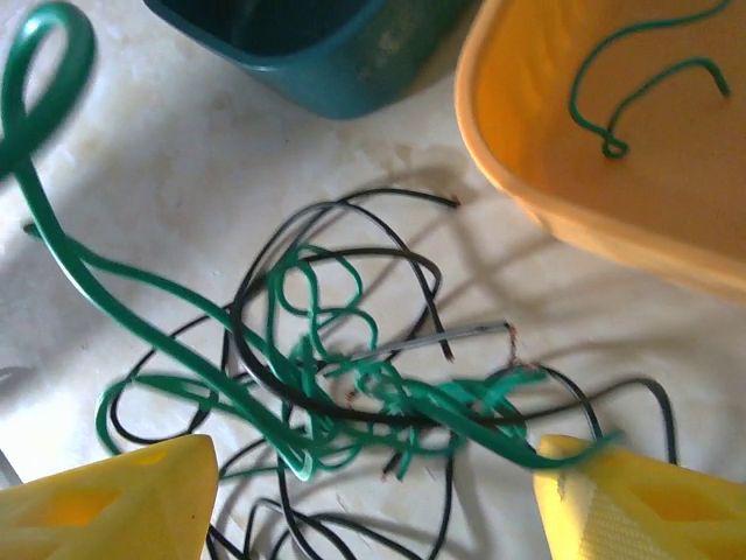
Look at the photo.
Operator: Scanning this image right to left, as in Arabic, would you reach the orange tray near <661, 210> before or after the centre?
Options: after | before
Robot: before
Operator: To fix the centring error on the orange tray near <661, 210>, should the camera be rotated right or left?
Options: right | left
Robot: right
